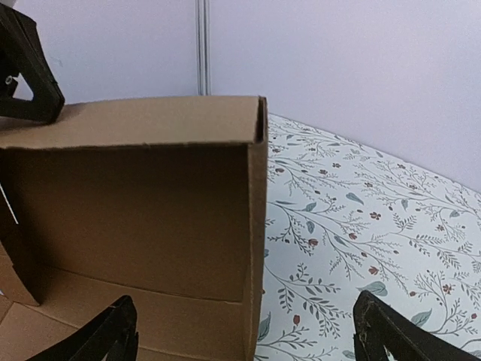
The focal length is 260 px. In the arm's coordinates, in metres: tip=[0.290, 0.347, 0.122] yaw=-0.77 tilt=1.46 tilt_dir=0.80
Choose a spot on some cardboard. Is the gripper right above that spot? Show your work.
Cardboard: at (136, 195)
Spot straight below the gripper: below the image
Error right in the image ~ -0.072 m
Error up in the image ~ 0.083 m
Image right, in the arm's axes = (cos(yaw), sin(yaw)) = (cos(-0.77), sin(-0.77)) = (0.718, -0.696)
Image up, in the arm's axes = (-sin(yaw), cos(yaw)) = (0.696, 0.718)
Move = error right * image right + error up * image up = -0.072 * (0.718, -0.696) + 0.083 * (0.696, 0.718) = (0.006, 0.110) m
New position = tip + move = (0.290, 0.347) + (0.006, 0.110) = (0.296, 0.457) m
Length of the move = sqrt(0.006**2 + 0.110**2) = 0.110 m
Lined up (within 0.02 m)? 0.110 >= 0.02, so no
